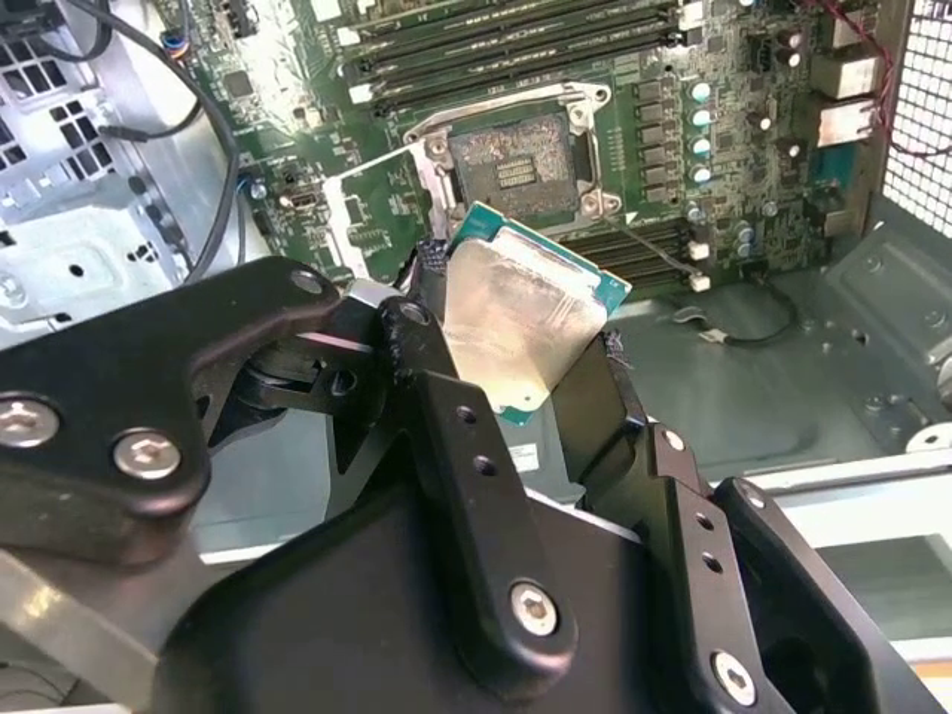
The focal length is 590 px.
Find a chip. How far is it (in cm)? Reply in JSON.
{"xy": [513, 167], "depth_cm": 29.9}
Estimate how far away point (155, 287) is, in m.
0.254
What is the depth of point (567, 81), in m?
0.277
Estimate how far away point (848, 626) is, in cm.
8.6
